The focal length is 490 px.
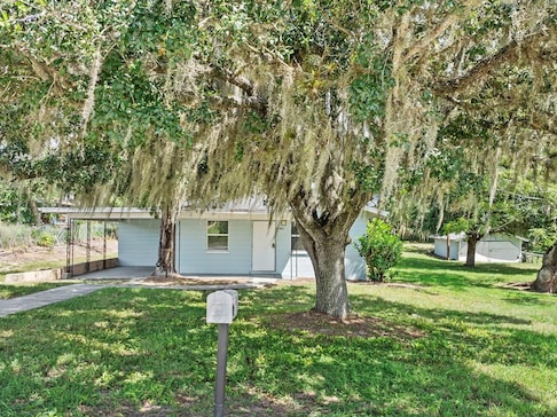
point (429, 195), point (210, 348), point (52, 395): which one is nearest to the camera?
point (52, 395)

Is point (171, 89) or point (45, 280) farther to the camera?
point (45, 280)

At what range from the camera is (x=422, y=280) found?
1664 cm

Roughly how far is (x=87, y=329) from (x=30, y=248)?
1758cm

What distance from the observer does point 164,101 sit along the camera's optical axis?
4.30 metres

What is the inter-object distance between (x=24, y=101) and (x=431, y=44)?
372cm

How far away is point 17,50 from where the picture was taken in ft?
12.3

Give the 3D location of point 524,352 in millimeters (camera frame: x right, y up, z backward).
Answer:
(3058, -1788, -5979)

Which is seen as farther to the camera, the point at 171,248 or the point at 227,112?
the point at 171,248

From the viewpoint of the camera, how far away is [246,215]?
15.4 meters

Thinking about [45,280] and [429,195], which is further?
[45,280]

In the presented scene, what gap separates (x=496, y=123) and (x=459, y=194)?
1.21 m

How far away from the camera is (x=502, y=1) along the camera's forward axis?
4036 millimetres

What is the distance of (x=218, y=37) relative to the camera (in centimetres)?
411

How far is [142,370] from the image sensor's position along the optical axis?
4770 millimetres

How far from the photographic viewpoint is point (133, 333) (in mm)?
6463

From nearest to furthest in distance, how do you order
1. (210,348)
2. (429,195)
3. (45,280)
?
(210,348) → (429,195) → (45,280)

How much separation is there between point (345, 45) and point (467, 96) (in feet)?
6.83

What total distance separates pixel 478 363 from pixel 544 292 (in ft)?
34.4

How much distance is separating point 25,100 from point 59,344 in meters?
3.05

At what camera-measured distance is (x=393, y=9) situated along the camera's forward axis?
4173mm

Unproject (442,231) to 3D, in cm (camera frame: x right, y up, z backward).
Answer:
(700, -100, -2055)

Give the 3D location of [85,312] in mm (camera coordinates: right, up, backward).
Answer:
(-3230, -1736, -8127)
